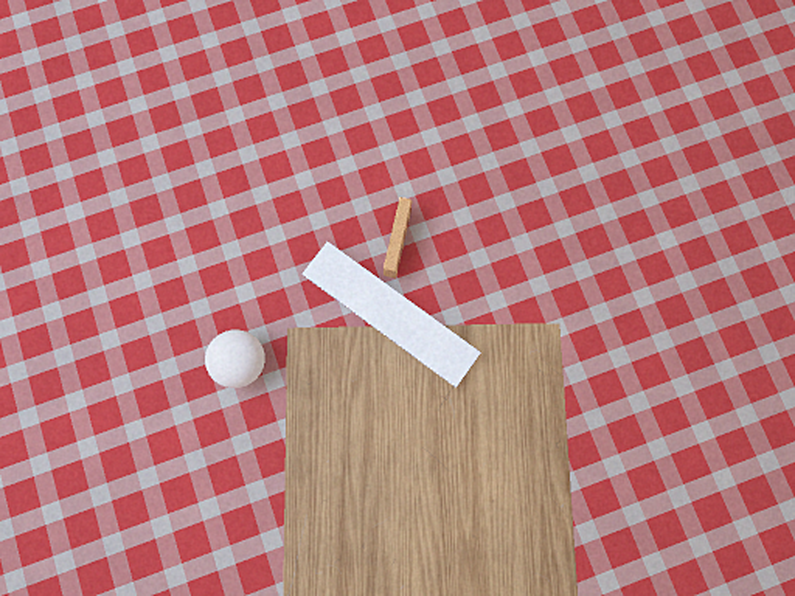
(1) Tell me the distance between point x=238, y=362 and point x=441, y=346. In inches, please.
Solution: 5.9
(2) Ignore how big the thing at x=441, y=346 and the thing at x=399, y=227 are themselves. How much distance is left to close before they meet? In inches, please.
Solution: 0.2
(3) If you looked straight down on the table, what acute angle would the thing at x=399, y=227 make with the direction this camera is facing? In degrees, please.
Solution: 13
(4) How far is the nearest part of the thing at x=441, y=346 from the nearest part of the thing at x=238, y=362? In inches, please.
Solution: 2.4
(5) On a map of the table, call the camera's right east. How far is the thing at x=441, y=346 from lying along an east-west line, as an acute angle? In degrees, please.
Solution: 36
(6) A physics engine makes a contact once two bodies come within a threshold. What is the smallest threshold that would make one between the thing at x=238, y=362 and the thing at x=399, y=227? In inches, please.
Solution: 4.2
